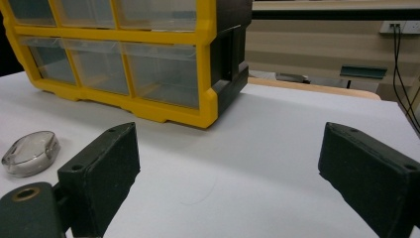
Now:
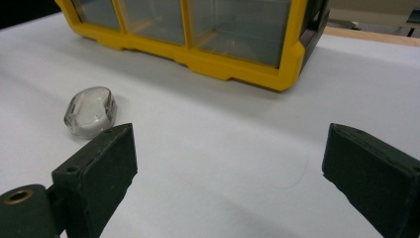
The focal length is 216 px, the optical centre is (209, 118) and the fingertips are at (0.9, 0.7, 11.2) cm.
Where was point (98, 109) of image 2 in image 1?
[38, 149]
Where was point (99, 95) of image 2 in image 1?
[43, 138]
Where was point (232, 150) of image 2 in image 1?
[155, 177]
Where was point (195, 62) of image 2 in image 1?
[137, 109]
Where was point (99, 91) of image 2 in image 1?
[43, 134]
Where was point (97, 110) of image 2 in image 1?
[37, 150]
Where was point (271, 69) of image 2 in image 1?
[196, 111]
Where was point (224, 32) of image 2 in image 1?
[168, 84]
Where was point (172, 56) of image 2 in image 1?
[119, 104]
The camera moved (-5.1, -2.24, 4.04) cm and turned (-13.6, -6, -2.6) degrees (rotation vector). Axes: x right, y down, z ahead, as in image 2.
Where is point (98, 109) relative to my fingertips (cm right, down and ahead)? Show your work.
Same point in image 1: (38, 149)
Lens distortion: small
Corrected for the turn = (38, 149) rotated by (13.6, 6, 2.6) degrees = (72, 90)
Parallax in x = 72 - 98 = -26 px
Pixels from centre = 72 - 209 = -137 px
Depth = (focal length * move right - pixels from centre * move ahead) / parallax = (216 * (-5.1) - (-137) * 4.04) / (-26) = (-1101.6 - (-553.48)) / (-26) = -548.12 / (-26) = 21.1 cm
Right of the camera = (x - centre x) * depth / focal length = (98 - 209) * 21.1 / 216 = -10.8 cm
Down from the camera = (y - centre y) * depth / focal length = (109 - 118) * 21.1 / 216 = -0.9 cm
Offset = (right, down, depth) - fingertips = (-10.8, -0.9, 21.1) - (0.9, 0.7, 11.2) = (-11.7, -1.6, 9.9) cm
Between the fingers? no
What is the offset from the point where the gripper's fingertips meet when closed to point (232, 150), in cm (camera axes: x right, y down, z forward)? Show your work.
Same point in image 1: (155, 177)
Lens distortion: small
Corrected for the turn = (155, 177) rotated by (13.6, 6, 2.6) degrees = (179, 122)
Parallax in x = 179 - 232 = -53 px
Pixels from centre = 179 - 209 = -30 px
Depth = (focal length * move right - pixels from centre * move ahead) / parallax = (216 * (-5.1) - (-30) * 4.04) / (-53) = (-1101.6 - (-121.2)) / (-53) = -980.4 / (-53) = 18.5 cm
Right of the camera = (x - centre x) * depth / focal length = (232 - 209) * 18.5 / 216 = 2.0 cm
Down from the camera = (y - centre y) * depth / focal length = (150 - 118) * 18.5 / 216 = 2.7 cm
Offset = (right, down, depth) - fingertips = (2.0, 2.7, 18.5) - (0.9, 0.7, 11.2) = (1.1, 2.0, 7.3) cm
Between the fingers? no
